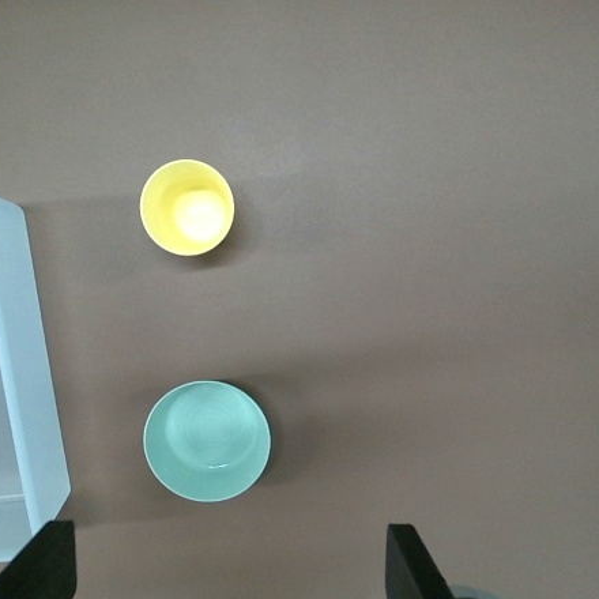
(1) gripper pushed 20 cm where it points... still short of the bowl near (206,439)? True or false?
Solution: True
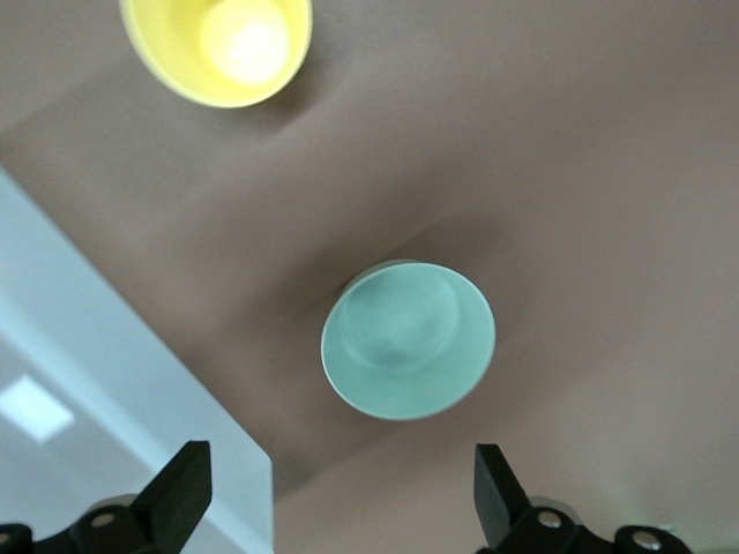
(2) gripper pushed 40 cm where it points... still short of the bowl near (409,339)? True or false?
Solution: False
